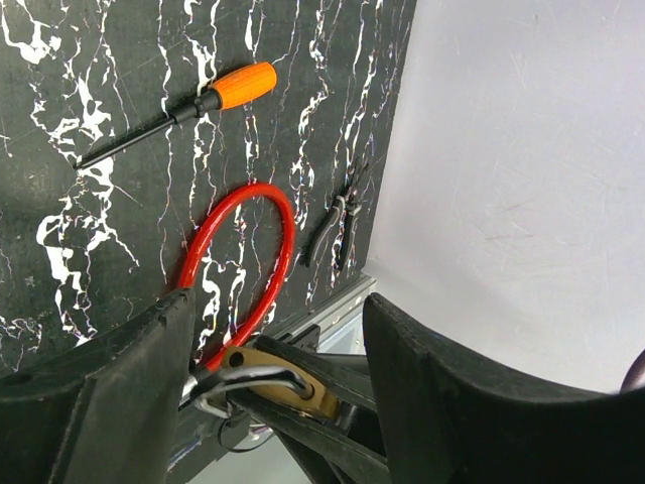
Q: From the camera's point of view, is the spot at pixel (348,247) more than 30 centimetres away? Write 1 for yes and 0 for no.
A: 1
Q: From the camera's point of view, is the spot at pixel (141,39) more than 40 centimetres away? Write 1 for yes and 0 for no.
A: 0
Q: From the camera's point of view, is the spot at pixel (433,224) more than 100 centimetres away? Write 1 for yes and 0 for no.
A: 0
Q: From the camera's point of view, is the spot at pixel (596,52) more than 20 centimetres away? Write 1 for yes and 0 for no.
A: 1
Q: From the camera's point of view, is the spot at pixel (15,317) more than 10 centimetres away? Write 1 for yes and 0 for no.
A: 1
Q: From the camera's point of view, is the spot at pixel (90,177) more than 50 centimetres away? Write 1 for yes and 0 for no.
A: 0
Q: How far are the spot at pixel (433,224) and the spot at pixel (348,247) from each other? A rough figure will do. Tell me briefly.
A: My estimate is 15 centimetres.
